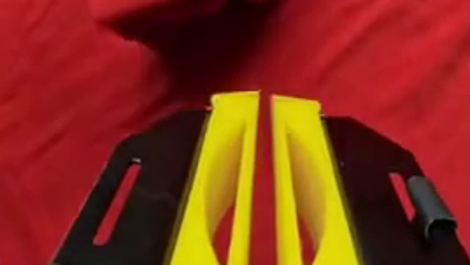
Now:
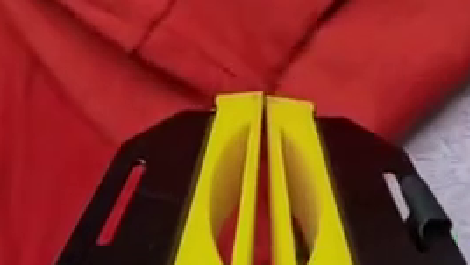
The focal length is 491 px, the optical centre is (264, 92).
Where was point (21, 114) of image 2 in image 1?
out of view
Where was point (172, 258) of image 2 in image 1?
on the gripper
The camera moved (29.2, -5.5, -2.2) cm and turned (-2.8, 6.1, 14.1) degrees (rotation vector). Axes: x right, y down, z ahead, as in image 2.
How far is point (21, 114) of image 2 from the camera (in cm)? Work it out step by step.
Match in image 1: out of view, so can't triangulate
Depth: about 21.2 cm
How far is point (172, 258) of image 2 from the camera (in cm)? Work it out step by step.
Match in image 1: it moves with the camera, so can't triangulate
Depth: about 7.5 cm
